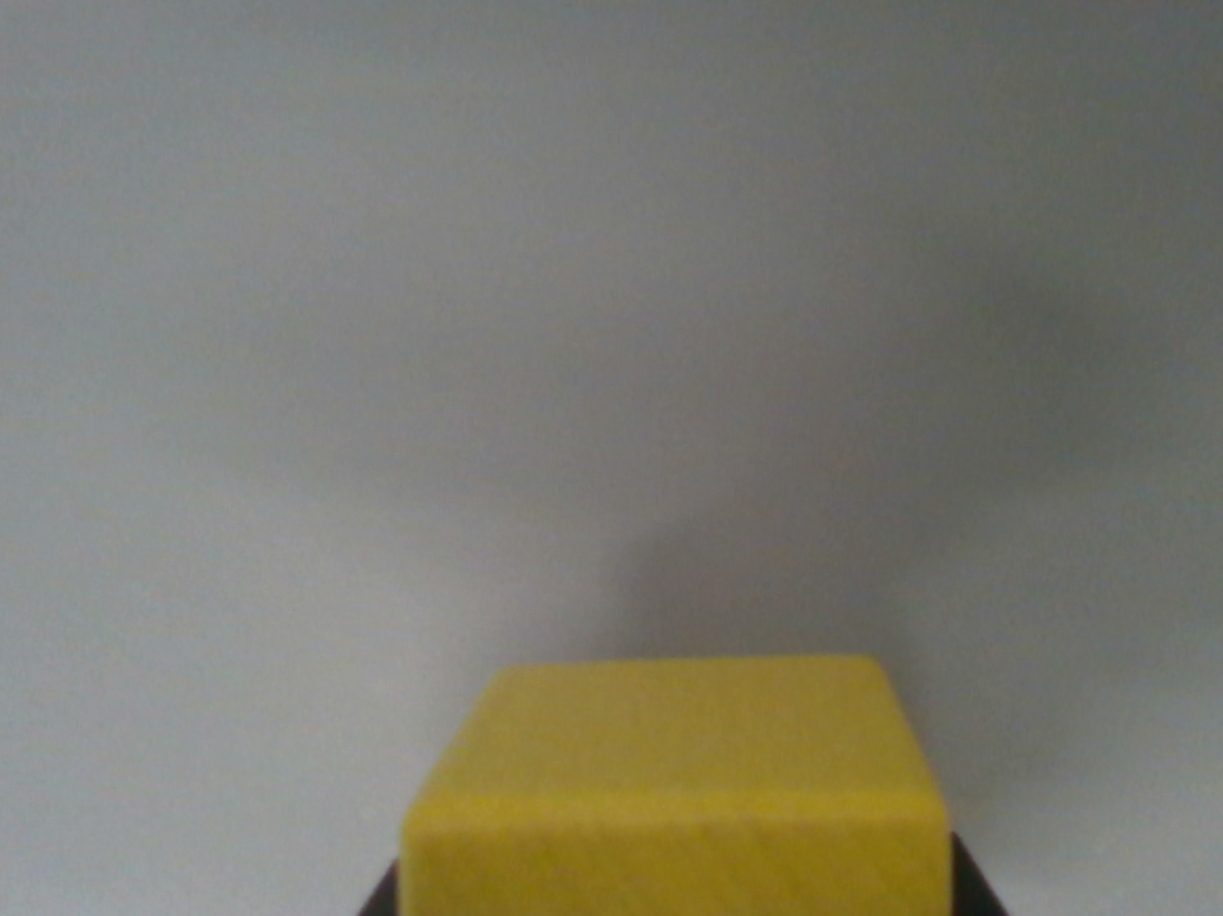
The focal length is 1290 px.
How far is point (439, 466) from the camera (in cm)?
15.8
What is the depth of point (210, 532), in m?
0.161
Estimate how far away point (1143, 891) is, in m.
0.159
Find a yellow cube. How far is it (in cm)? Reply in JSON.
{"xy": [722, 794], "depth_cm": 10.0}
